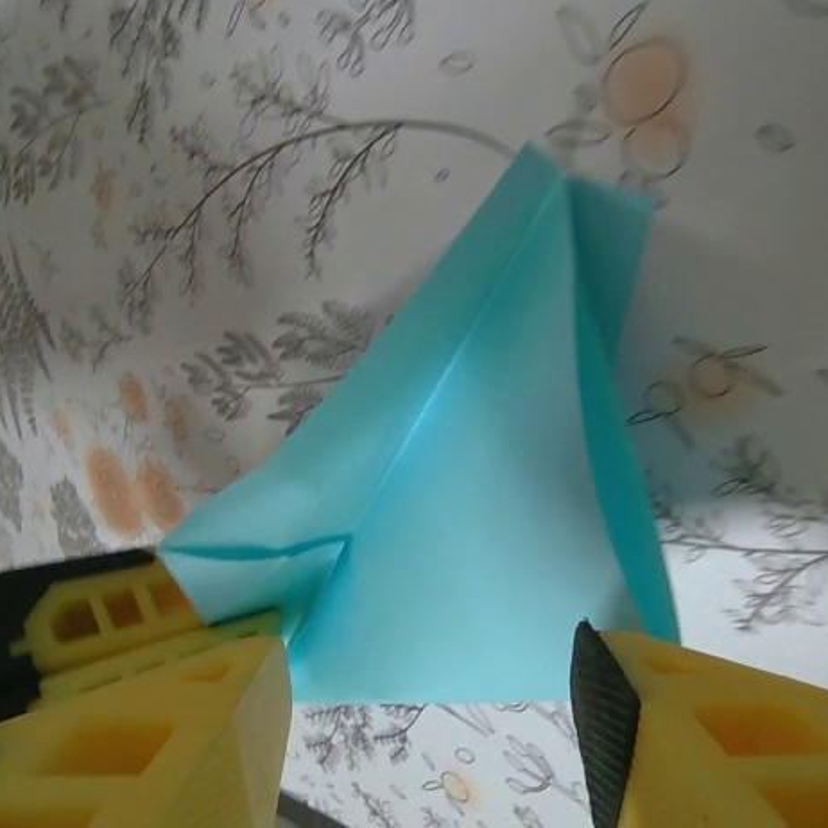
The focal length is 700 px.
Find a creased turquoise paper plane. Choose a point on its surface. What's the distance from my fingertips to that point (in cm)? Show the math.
Where the fingertips would meet: at (437, 663), depth ≈ 9.3 cm
Creased turquoise paper plane: at (452, 513), depth ≈ 14.8 cm
Forward = object depth − fingertip depth = 14.8 − 9.3 = 5.5 cm
Right of the fingertips ≈ 0.4 cm
Down from the fingertips ≈ -1.1 cm
Straight-line distance = √(forward² + right² + down²) = √(5.5² + 0.4² + (-1.1)²) = 5.6 cm
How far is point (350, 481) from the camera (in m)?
0.153
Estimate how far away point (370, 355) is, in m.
0.144
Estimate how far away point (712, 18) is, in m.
0.096
